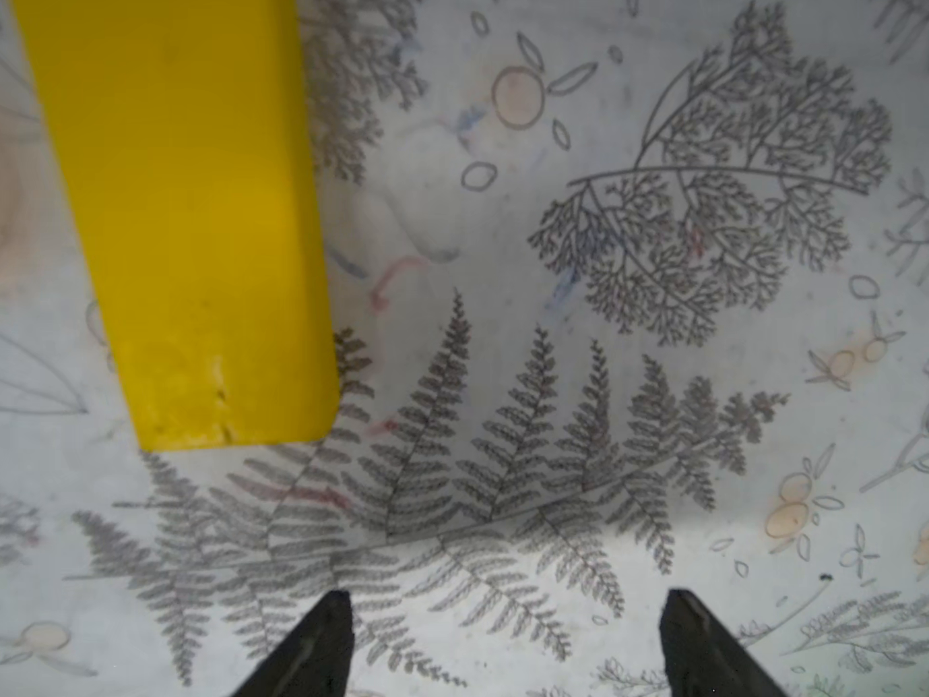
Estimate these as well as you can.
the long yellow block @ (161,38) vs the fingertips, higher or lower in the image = higher
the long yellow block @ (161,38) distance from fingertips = 106 millimetres
